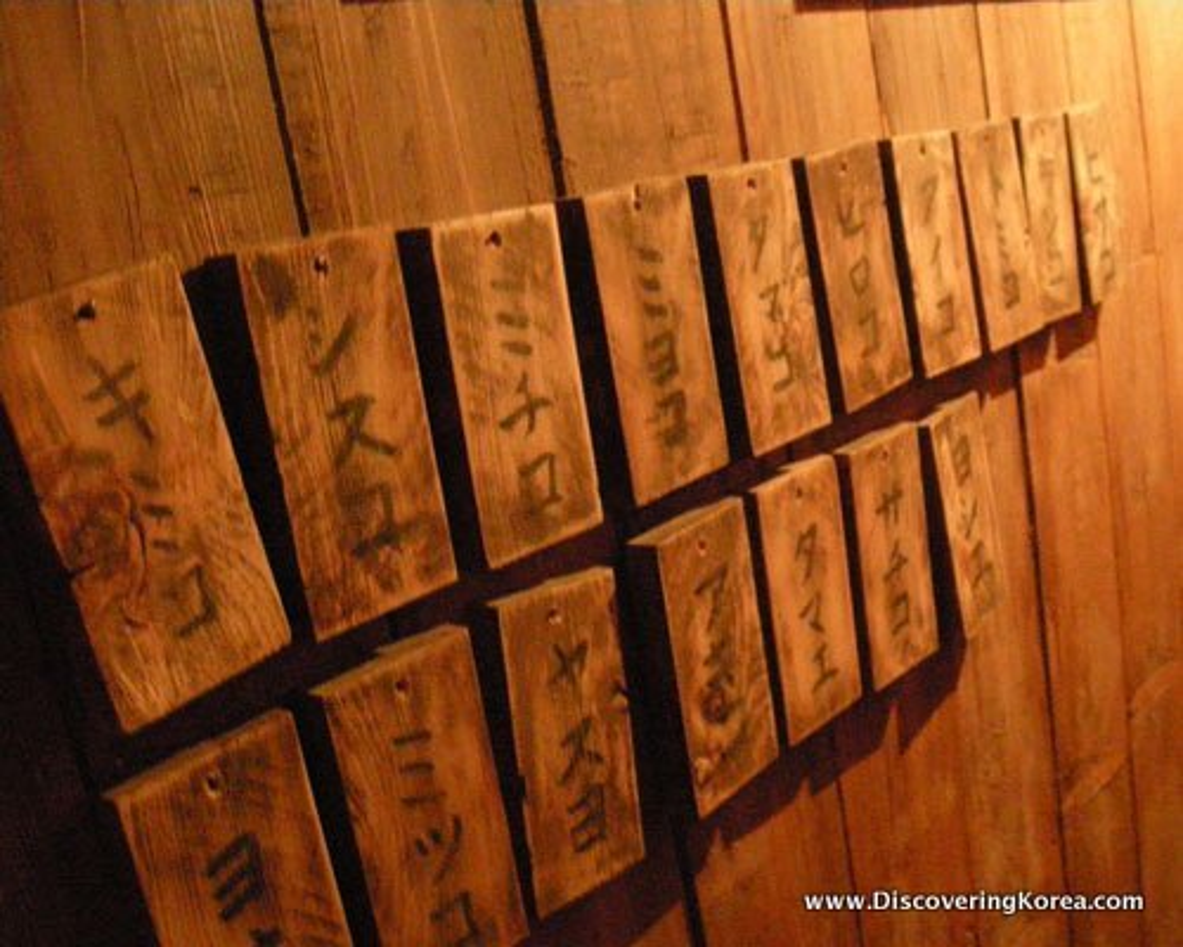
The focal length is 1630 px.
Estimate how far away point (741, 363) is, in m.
0.814
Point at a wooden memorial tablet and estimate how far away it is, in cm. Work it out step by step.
Location: (348, 422)
Opposite edges: (315, 237), (382, 611)
Size in the image = √((382 − 315)² + (611 − 237)²) = 380 px
Actual size ≈ 15.5 cm
Distance from the camera = focal length × actual size ÷ size in the image = 1630 × 15.5 ÷ 380 = 66.5 cm
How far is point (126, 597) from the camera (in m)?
0.611
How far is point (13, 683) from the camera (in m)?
0.629
